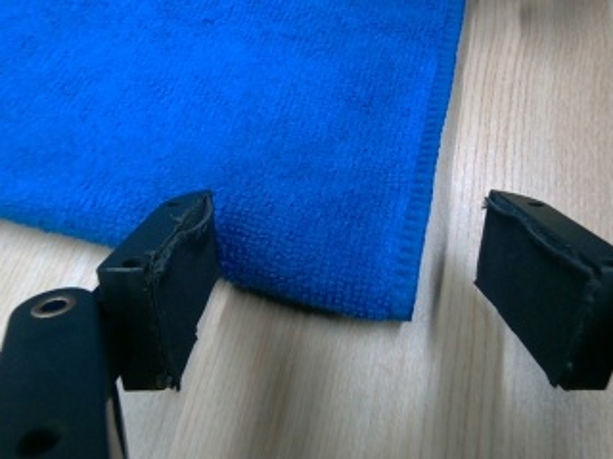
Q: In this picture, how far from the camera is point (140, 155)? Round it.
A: 13 cm
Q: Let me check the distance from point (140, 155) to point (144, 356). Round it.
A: 8 cm
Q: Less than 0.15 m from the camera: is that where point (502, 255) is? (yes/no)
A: yes
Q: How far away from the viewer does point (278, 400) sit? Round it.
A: 10 cm
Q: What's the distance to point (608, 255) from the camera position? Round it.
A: 7 cm
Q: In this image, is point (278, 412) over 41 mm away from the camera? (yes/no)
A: yes
